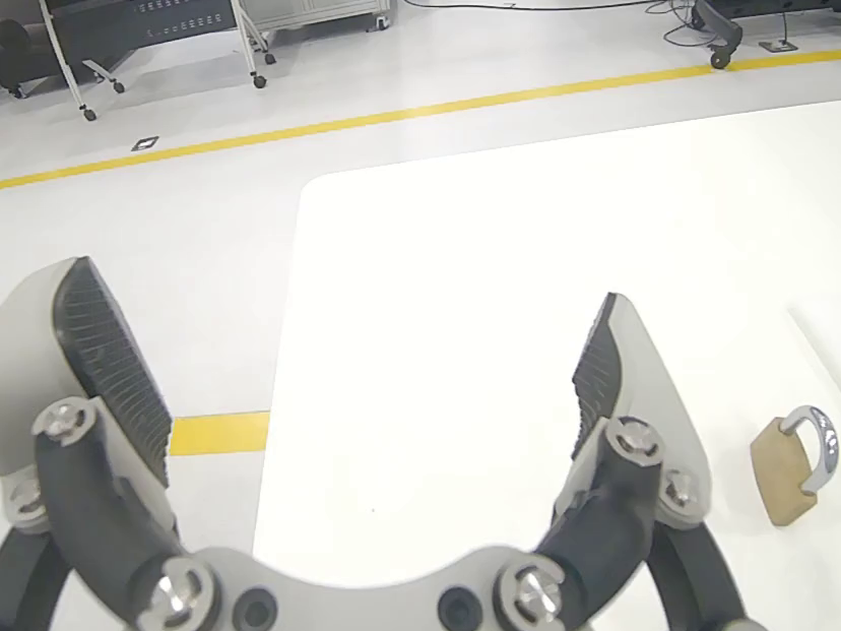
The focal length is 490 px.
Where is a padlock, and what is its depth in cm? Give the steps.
Position in the image: (797, 465)
Opposite edges: (783, 417), (812, 506)
Size in pixels = sqrt((812 - 783)^2 + (506 - 417)^2) = 94 px
Actual size: about 4.2 cm
Depth = focal length * actual size / size in pixels = 490 * 4.2 / 94 = 21.9 cm
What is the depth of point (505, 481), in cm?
27.6
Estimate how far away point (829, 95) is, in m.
1.663
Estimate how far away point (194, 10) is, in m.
2.537
